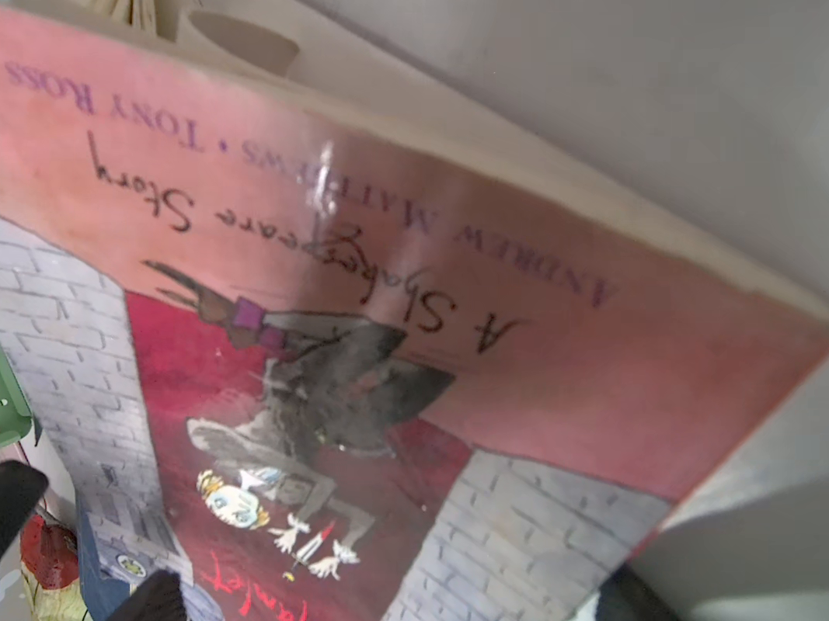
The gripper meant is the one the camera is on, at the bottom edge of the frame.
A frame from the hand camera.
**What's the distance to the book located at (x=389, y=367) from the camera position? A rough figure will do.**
8cm

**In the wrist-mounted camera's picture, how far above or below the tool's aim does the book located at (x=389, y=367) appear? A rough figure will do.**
4cm up

